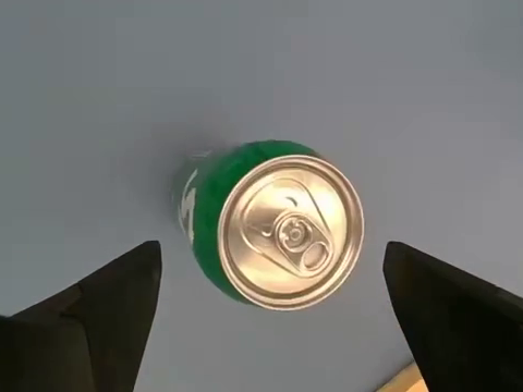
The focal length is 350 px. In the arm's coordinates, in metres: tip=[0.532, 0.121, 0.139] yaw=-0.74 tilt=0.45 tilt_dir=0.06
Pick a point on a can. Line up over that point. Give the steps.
Can: at (273, 222)
Spot straight below the gripper: (275, 257)
Error right in the image ≈ -0.002 m
Error up in the image ≈ 0.011 m
Image right, in the arm's axes = (cos(yaw), sin(yaw)) = (cos(-0.74), sin(-0.74)) = (0.738, -0.674)
Image up, in the arm's axes = (-sin(yaw), cos(yaw)) = (0.674, 0.738)
Move = error right × image right + error up × image up = -0.002 × (0.738, -0.674) + 0.011 × (0.674, 0.738) = (0.006, 0.009) m
New position = tip + move = (0.532, 0.121) + (0.006, 0.009) = (0.538, 0.130) m
Length of the move = √(0.006² + 0.009²) = 0.011 m
Lined up to begin with (within 0.02 m)? 0.011 < 0.02, so yes
